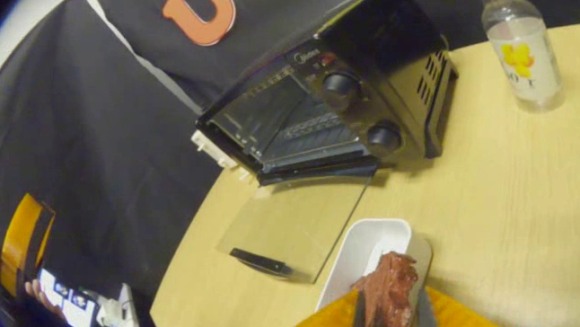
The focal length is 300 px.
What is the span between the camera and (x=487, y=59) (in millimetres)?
351

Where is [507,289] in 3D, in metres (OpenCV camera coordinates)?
(0.148, 0.105, 0.143)

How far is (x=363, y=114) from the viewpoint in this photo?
0.27m

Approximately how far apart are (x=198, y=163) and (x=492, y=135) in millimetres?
1049

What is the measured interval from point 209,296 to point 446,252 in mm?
456

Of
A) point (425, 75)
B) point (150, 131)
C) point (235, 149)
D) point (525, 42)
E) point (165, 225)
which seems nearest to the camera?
point (525, 42)

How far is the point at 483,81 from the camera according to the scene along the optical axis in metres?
0.32

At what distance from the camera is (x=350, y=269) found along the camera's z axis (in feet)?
0.80

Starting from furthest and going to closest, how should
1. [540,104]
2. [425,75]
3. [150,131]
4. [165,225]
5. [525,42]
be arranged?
[165,225] > [150,131] > [425,75] > [540,104] > [525,42]

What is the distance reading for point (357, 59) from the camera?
0.23m

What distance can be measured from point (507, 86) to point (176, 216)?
1.43 metres

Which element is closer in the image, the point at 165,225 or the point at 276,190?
the point at 276,190

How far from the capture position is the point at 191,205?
4.184 ft

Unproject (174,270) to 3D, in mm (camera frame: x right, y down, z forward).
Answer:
(-375, 343, 767)

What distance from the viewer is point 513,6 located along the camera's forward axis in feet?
0.53

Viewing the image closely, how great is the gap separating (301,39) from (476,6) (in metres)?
0.43

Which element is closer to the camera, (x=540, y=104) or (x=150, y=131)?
(x=540, y=104)

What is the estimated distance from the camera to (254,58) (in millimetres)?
813

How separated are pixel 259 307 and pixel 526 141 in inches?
15.94

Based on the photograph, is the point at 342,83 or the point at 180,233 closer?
the point at 342,83

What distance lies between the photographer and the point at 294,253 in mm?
372

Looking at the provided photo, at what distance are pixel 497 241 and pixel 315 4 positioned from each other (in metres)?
0.66

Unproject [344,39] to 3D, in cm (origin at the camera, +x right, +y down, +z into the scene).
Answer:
(4.0, -12.5, 23.1)
